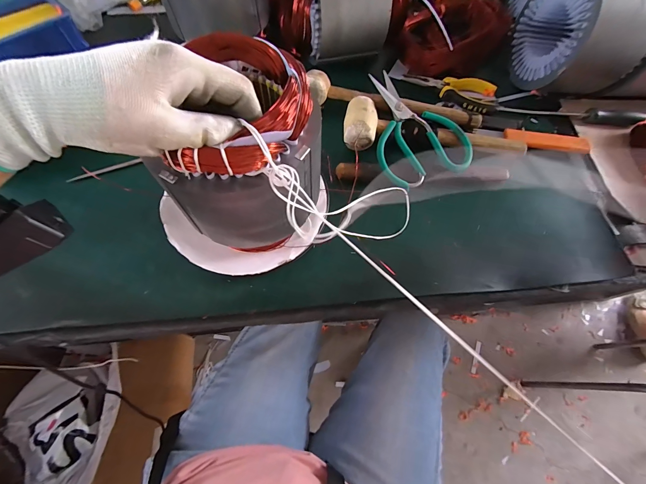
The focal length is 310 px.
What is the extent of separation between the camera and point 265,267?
345 mm

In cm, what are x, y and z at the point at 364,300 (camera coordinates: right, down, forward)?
(4.6, 6.5, 33.9)

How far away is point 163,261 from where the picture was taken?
0.363 meters

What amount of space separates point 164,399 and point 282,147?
32.24 inches

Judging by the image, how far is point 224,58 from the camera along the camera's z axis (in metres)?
0.271

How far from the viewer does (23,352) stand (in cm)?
74.1

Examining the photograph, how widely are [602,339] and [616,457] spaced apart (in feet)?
1.468

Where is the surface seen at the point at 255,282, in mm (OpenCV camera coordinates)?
(-77, 47, 350)

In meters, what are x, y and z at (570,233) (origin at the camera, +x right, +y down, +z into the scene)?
(0.314, -0.011, 0.387)

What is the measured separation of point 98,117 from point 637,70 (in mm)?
686

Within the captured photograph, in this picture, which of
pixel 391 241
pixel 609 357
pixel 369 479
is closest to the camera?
pixel 391 241

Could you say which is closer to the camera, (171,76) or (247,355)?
(171,76)

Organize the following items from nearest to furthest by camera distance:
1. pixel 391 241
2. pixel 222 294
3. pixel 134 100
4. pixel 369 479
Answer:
pixel 134 100
pixel 222 294
pixel 391 241
pixel 369 479

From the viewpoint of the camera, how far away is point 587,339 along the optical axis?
1184 millimetres

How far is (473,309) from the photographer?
114.7cm

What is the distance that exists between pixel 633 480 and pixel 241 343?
1.437 meters

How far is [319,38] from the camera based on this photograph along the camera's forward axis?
44.6cm

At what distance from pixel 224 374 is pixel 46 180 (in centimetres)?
36.7

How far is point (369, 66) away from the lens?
1.782 feet

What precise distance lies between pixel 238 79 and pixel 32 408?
86.4cm

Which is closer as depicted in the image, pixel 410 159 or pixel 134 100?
pixel 134 100

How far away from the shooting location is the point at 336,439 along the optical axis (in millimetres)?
477

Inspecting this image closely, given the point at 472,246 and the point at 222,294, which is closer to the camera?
the point at 222,294
